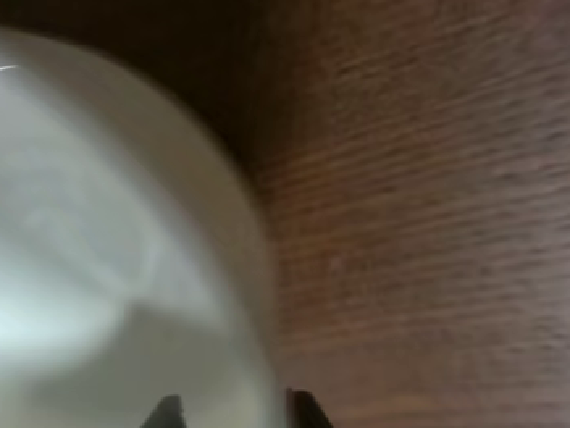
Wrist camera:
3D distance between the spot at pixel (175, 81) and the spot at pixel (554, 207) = 0.07m.
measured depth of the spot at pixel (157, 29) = 0.09m.
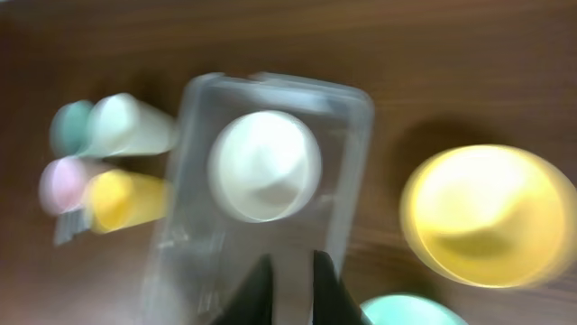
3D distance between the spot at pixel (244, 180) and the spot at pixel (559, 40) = 0.35m.
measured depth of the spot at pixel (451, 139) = 0.30m.
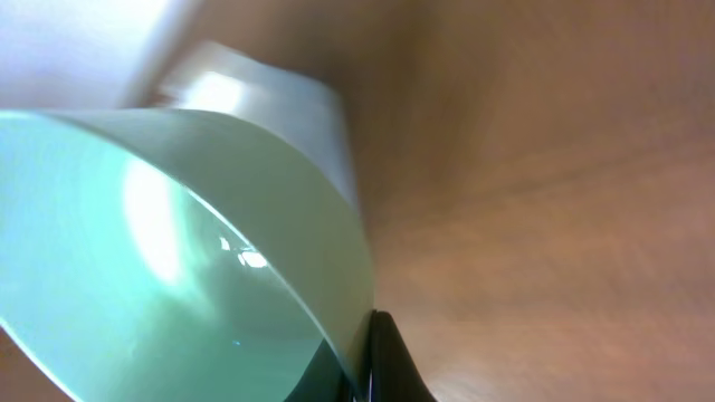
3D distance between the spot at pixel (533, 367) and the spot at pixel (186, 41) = 0.55m.
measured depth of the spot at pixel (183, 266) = 0.14m.
